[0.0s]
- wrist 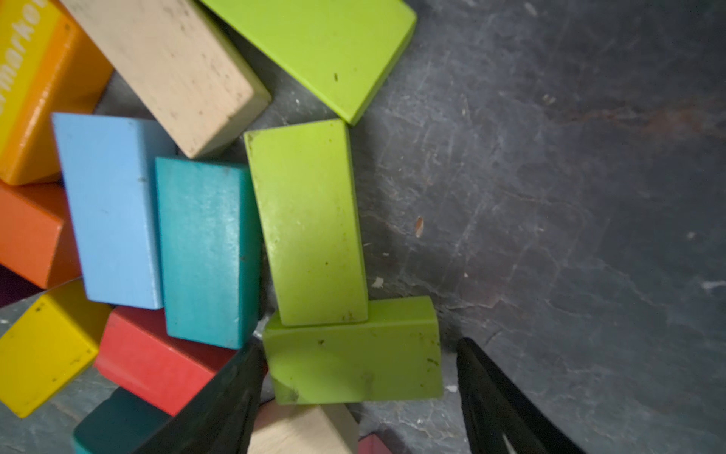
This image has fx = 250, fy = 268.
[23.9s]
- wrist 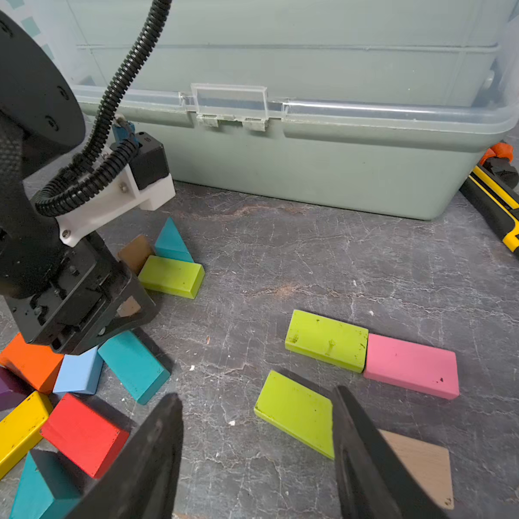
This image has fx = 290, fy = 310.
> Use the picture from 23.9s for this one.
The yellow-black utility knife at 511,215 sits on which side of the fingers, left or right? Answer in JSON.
{"answer": "right"}
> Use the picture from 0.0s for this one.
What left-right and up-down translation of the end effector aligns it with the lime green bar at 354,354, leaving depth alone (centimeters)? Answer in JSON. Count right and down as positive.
{"right_cm": -0.2, "down_cm": -1.2}
